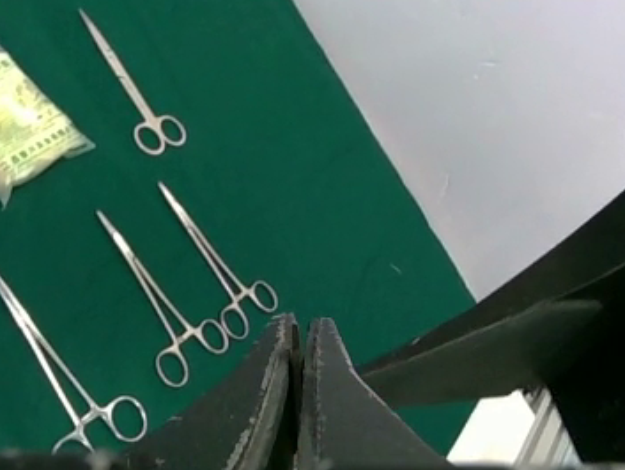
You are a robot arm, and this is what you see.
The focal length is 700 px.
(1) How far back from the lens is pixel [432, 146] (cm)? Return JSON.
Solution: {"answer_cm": 83.4}
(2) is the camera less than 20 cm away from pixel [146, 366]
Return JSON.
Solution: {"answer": false}
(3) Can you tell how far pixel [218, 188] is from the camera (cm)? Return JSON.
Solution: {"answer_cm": 60.7}
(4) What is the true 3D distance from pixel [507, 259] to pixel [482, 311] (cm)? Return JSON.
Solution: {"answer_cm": 68.7}
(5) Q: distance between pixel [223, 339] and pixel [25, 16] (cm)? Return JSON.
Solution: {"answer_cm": 29.1}
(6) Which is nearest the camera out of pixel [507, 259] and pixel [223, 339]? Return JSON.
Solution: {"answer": "pixel [223, 339]"}
